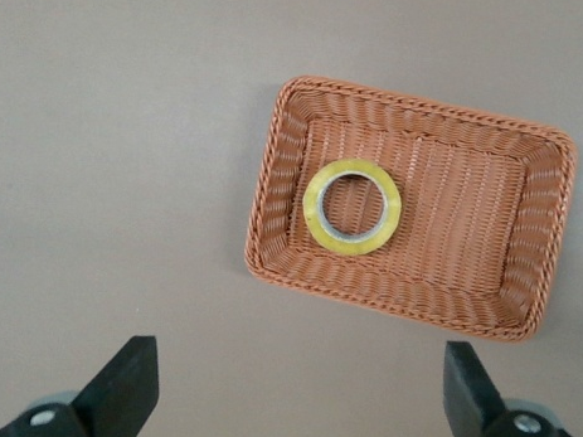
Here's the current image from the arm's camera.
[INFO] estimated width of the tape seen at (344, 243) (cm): 11.6
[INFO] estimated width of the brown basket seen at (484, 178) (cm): 34.3
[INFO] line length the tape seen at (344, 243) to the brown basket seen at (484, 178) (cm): 19.0
